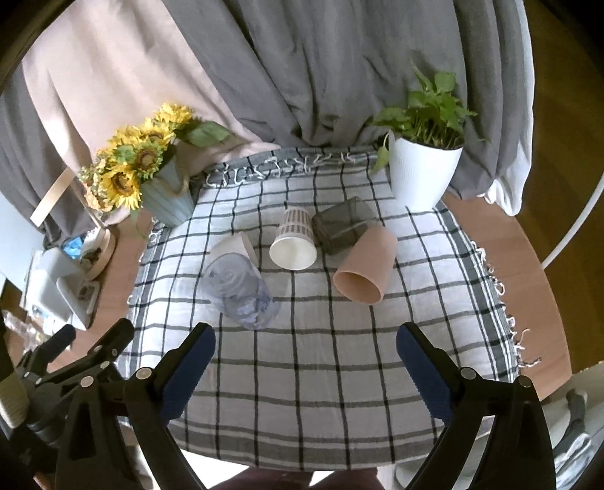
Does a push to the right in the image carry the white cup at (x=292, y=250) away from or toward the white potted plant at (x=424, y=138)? toward
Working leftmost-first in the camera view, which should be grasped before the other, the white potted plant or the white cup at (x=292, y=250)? the white cup
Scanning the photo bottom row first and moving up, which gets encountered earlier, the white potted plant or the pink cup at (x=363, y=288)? the pink cup
